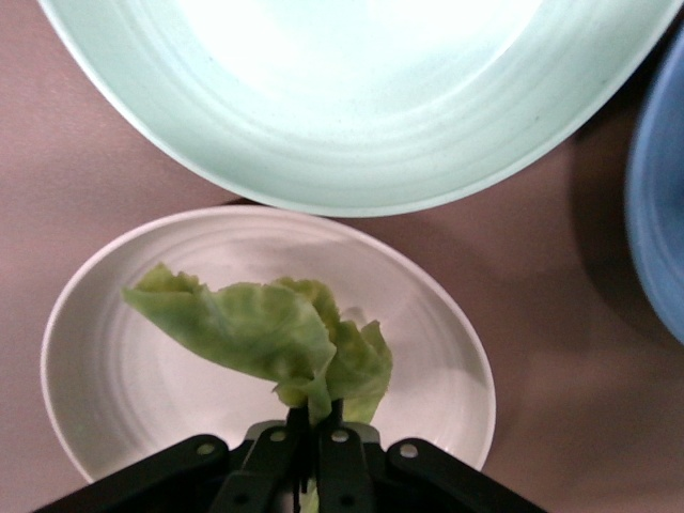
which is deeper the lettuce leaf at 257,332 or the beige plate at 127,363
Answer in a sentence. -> Comparing the beige plate at 127,363 and the lettuce leaf at 257,332, the more distant object is the beige plate.
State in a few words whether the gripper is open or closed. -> Closed on something
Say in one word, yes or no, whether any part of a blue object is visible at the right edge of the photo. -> Yes
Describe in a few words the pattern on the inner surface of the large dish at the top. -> Faint concentric rings
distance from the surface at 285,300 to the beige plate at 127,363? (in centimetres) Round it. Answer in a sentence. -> Going straight from the surface at 285,300 to the beige plate at 127,363 covers 11 cm.
